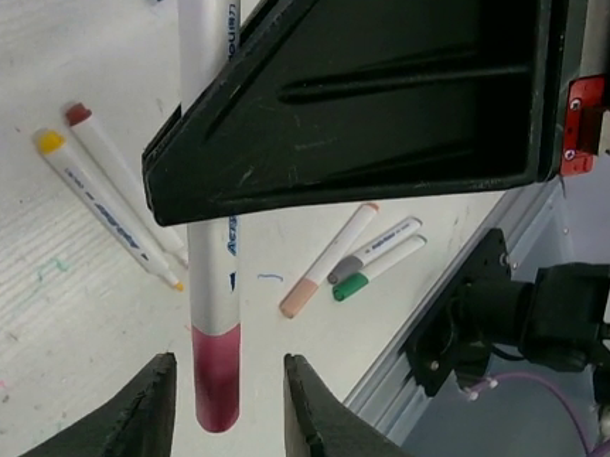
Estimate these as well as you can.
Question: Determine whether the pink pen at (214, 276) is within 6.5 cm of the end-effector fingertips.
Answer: yes

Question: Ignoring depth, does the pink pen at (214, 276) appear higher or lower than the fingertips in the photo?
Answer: higher

